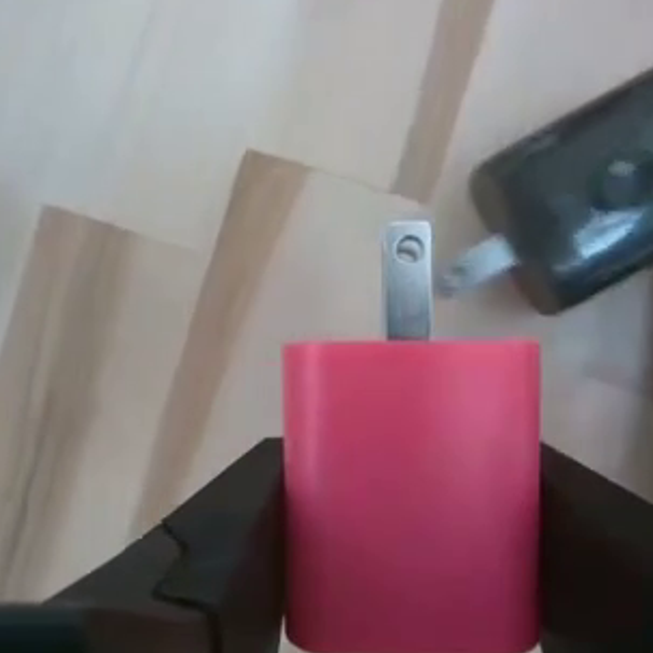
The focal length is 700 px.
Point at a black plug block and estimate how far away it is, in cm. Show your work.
Position in the image: (598, 197)
Edges: (537, 131), (618, 279)
Apparent size = √((618 - 537)² + (279 - 131)²) = 169 px
Real size ≈ 3.0 cm
Depth = focal length × real size / apparent size = 700 × 3.0 / 169 = 12.4 cm
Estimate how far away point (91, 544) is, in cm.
16.7
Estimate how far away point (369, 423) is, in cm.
8.6
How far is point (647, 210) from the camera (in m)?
0.121
